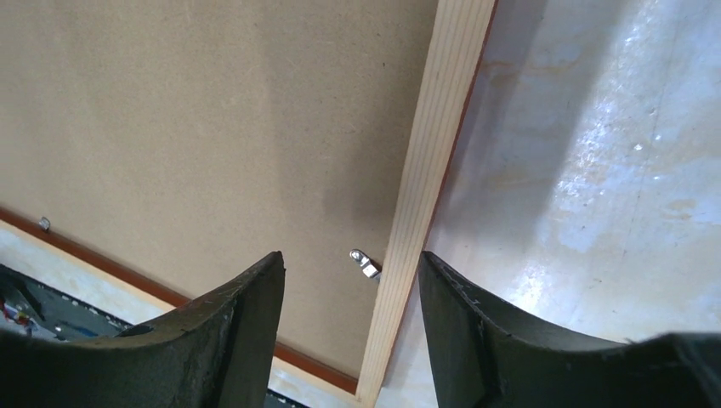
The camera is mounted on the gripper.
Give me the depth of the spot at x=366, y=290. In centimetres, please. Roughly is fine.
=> 20
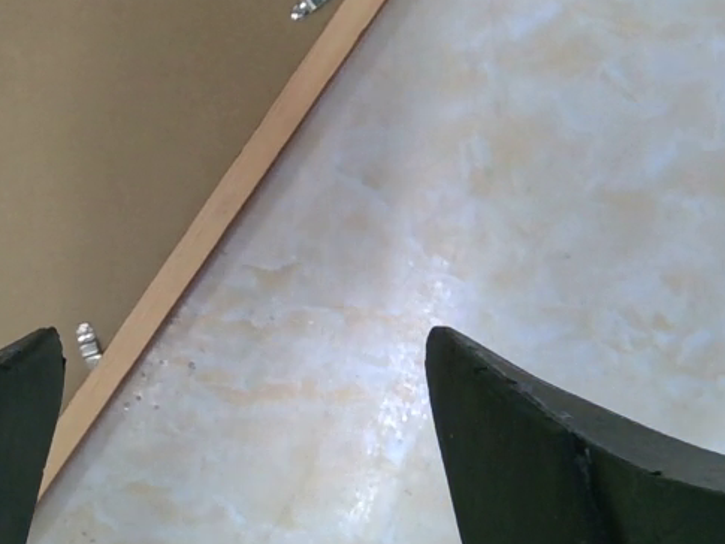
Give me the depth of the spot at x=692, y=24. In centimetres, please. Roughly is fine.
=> 30
